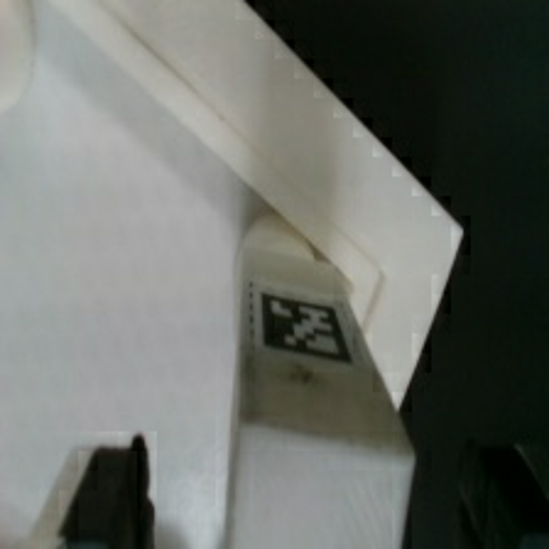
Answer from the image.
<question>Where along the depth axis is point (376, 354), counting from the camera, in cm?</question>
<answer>approximately 13.9 cm</answer>
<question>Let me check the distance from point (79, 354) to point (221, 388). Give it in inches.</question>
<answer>approximately 2.3 in</answer>
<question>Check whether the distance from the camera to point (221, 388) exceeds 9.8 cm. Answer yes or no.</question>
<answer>yes</answer>
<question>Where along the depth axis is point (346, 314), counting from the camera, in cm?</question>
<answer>approximately 10.5 cm</answer>
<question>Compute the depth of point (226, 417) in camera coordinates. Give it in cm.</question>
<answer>approximately 16.9 cm</answer>
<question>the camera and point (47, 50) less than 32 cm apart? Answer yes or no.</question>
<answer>yes</answer>
